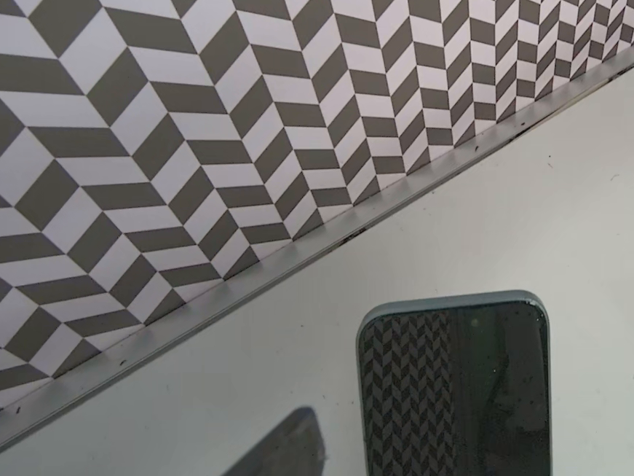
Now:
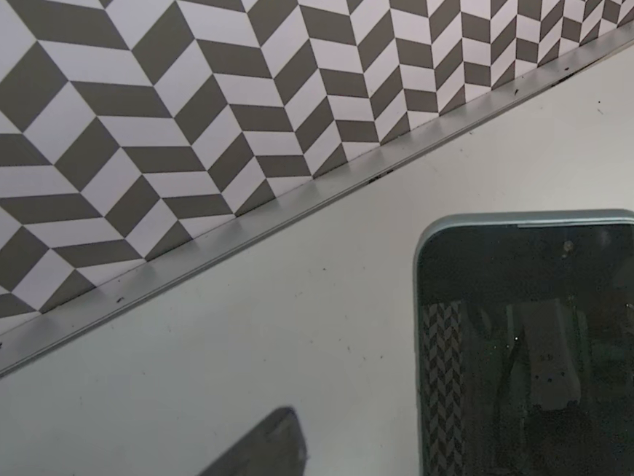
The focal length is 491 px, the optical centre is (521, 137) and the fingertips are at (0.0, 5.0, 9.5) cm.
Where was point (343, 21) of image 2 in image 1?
[314, 109]
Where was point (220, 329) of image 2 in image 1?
[212, 384]
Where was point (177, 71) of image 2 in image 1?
[170, 168]
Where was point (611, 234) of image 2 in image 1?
[514, 307]
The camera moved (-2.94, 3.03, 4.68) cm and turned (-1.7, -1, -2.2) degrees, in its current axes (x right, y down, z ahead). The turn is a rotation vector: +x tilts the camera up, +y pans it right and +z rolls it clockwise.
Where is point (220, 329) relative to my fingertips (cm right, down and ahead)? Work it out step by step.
Same point in image 1: (212, 384)
Lens distortion: small, but non-square pixels can throw off triangulation
Depth ≈ 26.0 cm
Right of the camera ≈ -16.1 cm
Down from the camera ≈ 9.6 cm
From the fingertips = (right, down, depth) - fingertips = (-16.1, 9.6, 26.0) - (0.0, 5.0, 9.5) = (-16.1, 4.6, 16.5) cm
Would the fingertips close on that exact spot? no
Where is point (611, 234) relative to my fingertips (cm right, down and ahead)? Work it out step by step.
Same point in image 1: (514, 307)
Lens distortion: small
Without the rotation = (514, 307) rotated by (1.7, 1, 2.2) degrees = (516, 291)
Shift in x = 516 - 611 = -95 px
Pixels from centre = 516 - 521 = -5 px
Depth = (focal length × move right - pixels from centre × move ahead) / shift = (491 × (-2.94) - (-5) × 4.68) / (-95) = (-1443.54 - (-23.4)) / (-95) = -1420.14 / (-95) = 14.9 cm
Right of the camera ≈ 2.7 cm
Down from the camera ≈ 2.7 cm
From the fingertips = (right, down, depth) - fingertips = (2.7, 2.7, 14.9) - (0.0, 5.0, 9.5) = (2.7, -2.3, 5.4) cm
Would the fingertips close on that exact spot? no
